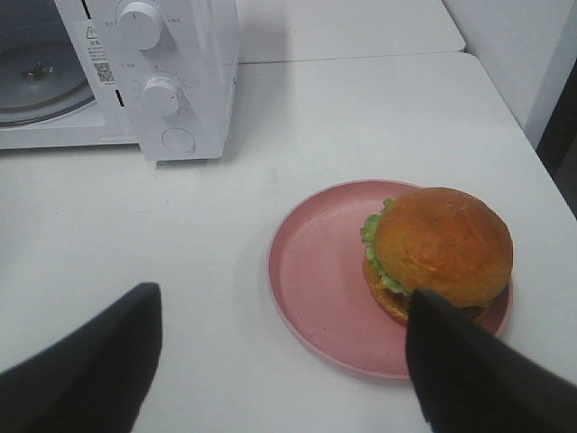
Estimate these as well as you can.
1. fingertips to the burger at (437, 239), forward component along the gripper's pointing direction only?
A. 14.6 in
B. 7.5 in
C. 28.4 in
B. 7.5 in
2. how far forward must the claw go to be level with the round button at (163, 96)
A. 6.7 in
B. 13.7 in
B. 13.7 in
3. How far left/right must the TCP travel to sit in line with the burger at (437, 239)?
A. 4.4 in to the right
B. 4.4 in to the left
A. 4.4 in to the right
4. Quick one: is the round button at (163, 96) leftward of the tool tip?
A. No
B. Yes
B. Yes
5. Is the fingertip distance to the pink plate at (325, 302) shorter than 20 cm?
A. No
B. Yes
A. No
